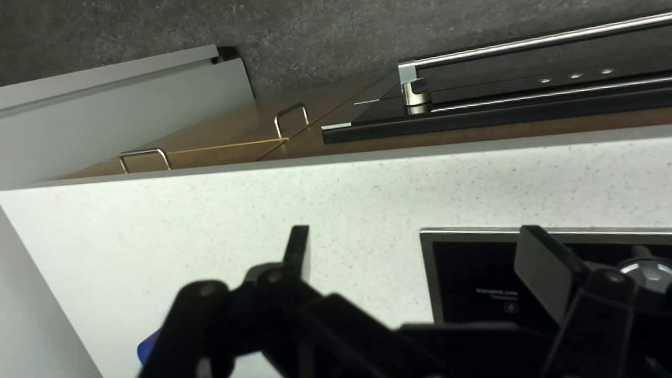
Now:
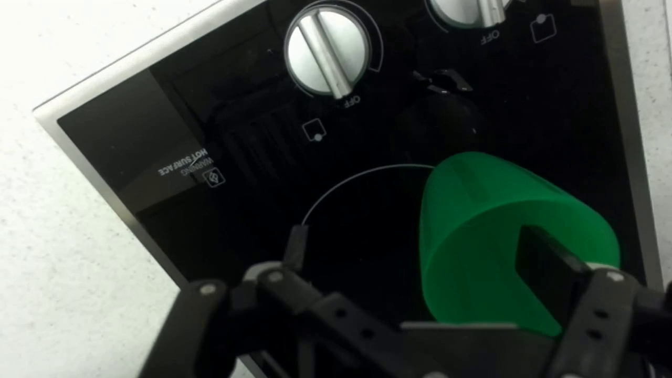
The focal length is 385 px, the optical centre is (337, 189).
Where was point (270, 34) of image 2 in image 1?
[608, 259]
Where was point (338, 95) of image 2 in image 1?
hidden
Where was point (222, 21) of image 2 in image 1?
[581, 242]
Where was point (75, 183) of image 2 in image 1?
[415, 270]
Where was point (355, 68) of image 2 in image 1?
hidden
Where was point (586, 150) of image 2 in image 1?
out of view
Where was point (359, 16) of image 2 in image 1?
out of view
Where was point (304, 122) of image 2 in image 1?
hidden
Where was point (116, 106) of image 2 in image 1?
[476, 250]
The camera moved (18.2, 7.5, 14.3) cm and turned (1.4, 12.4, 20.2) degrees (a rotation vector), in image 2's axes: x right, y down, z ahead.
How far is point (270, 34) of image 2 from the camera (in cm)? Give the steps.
Same point in image 1: (608, 259)
Lens distortion: small
With the camera's turn undone = (608, 259) rotated by (-1.4, -12.4, -20.2) degrees = (508, 187)
Parallax in x = 508 - 270 = 238 px
Pixels from centre = 508 - 337 = 171 px
Depth = (focal length * move right - pixels from centre * move ahead) / parallax = (385 * 18.2 - 171 * 14.3) / 238 = (7007 - 2445.3) / 238 = 4561.7 / 238 = 19.2 cm
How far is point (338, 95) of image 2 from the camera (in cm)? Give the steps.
Same point in image 1: hidden, so can't triangulate
Estimated depth: about 18.5 cm
